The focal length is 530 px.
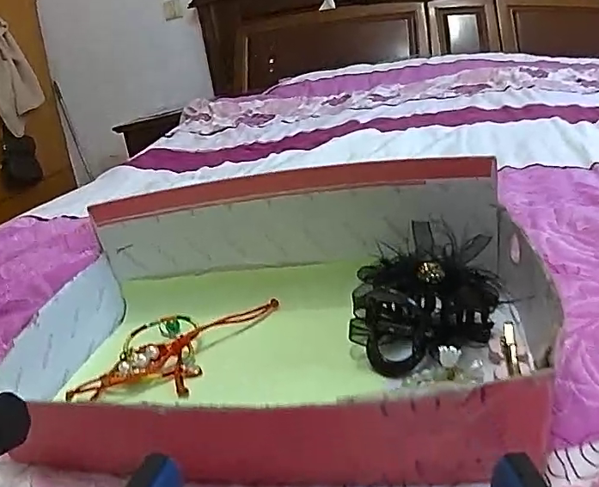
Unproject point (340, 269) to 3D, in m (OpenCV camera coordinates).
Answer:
(0.026, 0.017, 0.334)

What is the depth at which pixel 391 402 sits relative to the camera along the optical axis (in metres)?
0.17

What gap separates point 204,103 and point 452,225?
4.811ft

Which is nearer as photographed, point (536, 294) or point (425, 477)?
point (425, 477)

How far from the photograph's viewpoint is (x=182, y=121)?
1.48m

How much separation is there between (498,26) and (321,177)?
1.72 m

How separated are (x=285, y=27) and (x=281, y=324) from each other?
184.1cm

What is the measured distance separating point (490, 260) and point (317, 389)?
0.415 ft

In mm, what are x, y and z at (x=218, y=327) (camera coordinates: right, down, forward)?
(-52, 52, 330)

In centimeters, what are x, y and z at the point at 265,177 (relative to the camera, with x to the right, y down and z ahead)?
(-2.1, -4.0, 31.7)

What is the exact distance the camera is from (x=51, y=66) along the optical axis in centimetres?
232.7

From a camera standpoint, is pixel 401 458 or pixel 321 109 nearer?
pixel 401 458

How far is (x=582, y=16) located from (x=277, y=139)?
1.32 m

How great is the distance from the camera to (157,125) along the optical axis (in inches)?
77.00

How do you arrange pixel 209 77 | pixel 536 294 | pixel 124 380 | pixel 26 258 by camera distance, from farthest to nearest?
pixel 209 77 > pixel 26 258 > pixel 124 380 > pixel 536 294

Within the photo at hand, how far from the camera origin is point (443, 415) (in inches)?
6.62

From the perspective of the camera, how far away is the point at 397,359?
0.25 metres

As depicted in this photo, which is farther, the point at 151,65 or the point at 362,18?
the point at 151,65

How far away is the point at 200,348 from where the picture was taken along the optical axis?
310 mm

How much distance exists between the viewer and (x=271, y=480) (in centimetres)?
19.8

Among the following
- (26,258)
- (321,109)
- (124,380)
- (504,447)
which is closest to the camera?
(504,447)

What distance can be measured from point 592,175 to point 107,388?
485 mm

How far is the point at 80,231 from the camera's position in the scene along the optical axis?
636mm
